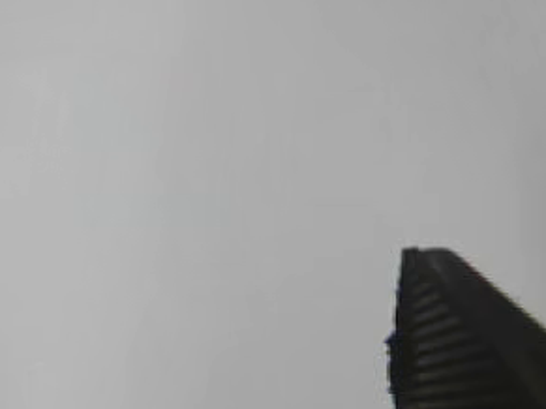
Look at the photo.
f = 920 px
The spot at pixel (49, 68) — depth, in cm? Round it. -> around 43 centimeters
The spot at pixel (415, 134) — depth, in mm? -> around 446 millimeters
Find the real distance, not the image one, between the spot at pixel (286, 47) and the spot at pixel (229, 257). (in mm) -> around 125 millimeters
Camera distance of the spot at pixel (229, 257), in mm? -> around 394 millimeters
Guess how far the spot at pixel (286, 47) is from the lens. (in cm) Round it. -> around 46 centimeters
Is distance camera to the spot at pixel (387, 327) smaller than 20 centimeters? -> no
